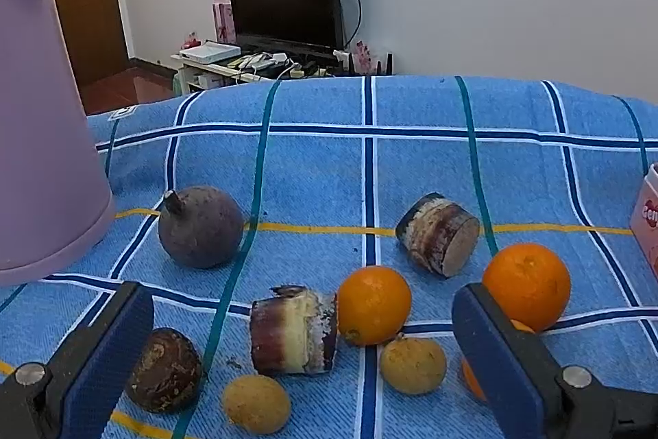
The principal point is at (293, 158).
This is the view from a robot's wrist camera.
Relative to the camera, where is the lilac kettle? Axes are x right, y down, z forward; units are inches.
(-7.1, -0.8, 8.3)
